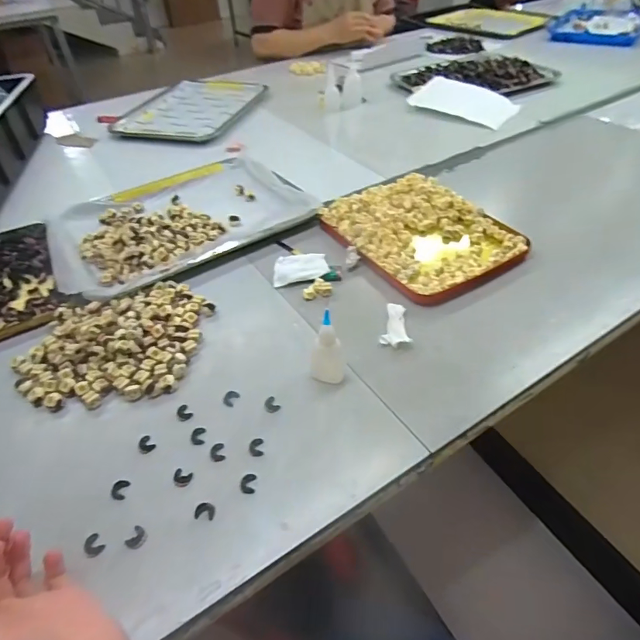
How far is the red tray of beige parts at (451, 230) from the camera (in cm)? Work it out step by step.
Edges: (319, 215), (529, 248)
True span ≈ 29.5 cm
Span in pixels = √((529 − 319)² + (248 − 215)²) = 213 px
Focal length ≈ 450 px
Depth = focal length × true span ÷ span in pixels = 450 × 29.5 ÷ 213 = 62.3 cm
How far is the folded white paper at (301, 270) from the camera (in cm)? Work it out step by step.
Edges: (273, 275), (327, 263)
True span ≈ 7.4 cm
Span in pixels = √((327 − 273)² + (275 − 263)²) = 55 px
Depth = focal length × true span ÷ span in pixels = 450 × 7.4 ÷ 55 = 60.5 cm
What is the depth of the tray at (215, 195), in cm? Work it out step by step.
Edges: (54, 280), (312, 195)
True span ≈ 41.5 cm
Span in pixels = √((312 − 54)² + (280 − 195)²) = 272 px
Depth = focal length × true span ÷ span in pixels = 450 × 41.5 ÷ 272 = 68.7 cm
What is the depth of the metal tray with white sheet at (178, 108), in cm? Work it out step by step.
Edges: (108, 128), (267, 88)
True span ≈ 39.1 cm
Span in pixels = √((267 − 108)² + (128 − 88)²) = 164 px
Depth = focal length × true span ÷ span in pixels = 450 × 39.1 ÷ 164 = 107.3 cm
